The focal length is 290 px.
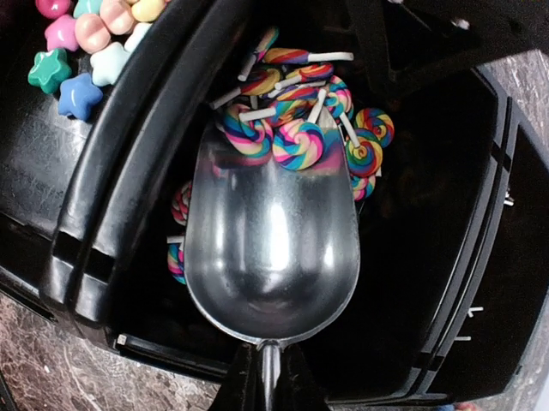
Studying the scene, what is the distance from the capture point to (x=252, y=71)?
4.22 inches

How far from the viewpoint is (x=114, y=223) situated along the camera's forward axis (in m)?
0.061

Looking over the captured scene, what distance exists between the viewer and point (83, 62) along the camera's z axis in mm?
125

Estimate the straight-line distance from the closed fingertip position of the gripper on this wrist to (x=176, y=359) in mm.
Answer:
40

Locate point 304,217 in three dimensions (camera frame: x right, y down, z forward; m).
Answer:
(0.014, 0.005, 0.111)

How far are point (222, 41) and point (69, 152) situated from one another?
0.111 meters

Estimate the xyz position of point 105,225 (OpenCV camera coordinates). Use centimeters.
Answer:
(-3.7, 0.4, 6.0)

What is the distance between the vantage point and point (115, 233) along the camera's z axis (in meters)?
0.061

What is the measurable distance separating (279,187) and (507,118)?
10.9 cm

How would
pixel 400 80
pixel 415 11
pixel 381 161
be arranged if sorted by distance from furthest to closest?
pixel 381 161
pixel 400 80
pixel 415 11

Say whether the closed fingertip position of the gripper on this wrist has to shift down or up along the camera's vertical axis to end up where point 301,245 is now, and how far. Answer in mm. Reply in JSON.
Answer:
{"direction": "up", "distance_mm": 37}

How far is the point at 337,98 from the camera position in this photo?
0.390 ft

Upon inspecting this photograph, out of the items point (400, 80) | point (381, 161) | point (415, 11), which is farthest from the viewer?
point (381, 161)

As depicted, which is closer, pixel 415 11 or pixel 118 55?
pixel 415 11

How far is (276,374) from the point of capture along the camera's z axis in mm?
71

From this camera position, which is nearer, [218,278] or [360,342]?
[218,278]

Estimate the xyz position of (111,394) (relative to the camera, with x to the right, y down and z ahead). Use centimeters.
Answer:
(-9.5, 11.5, 13.7)

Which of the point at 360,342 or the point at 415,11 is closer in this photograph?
the point at 415,11

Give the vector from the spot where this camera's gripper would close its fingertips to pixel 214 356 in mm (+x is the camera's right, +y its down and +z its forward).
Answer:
(-22, 12, 19)

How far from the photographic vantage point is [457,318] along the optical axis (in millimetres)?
92

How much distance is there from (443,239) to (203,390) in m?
0.155

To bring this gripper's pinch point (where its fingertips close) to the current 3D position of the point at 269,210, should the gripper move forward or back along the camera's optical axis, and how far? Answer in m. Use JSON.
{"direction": "forward", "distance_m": 0.018}

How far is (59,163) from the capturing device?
12.7 centimetres

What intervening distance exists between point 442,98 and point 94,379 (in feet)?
0.807

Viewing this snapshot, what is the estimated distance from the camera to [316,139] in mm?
114

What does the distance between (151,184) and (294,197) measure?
0.062 metres
